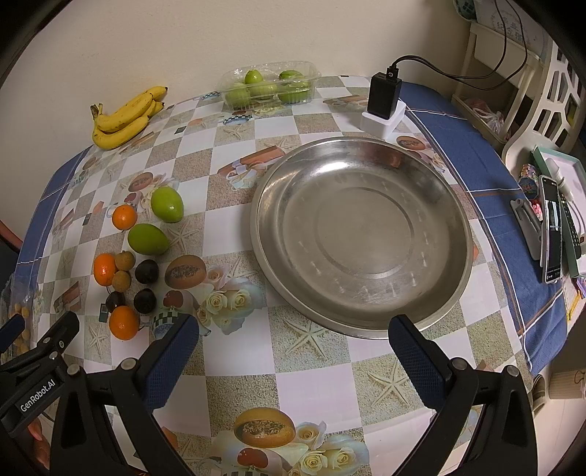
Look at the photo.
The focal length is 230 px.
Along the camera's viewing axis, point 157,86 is 36.2 centimetres out.
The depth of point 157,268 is 21.8 centimetres.
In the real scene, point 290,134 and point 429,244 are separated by 24.9 centimetres, point to point.
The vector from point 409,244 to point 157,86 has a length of 62.3 centimetres.
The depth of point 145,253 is 21.9 centimetres.
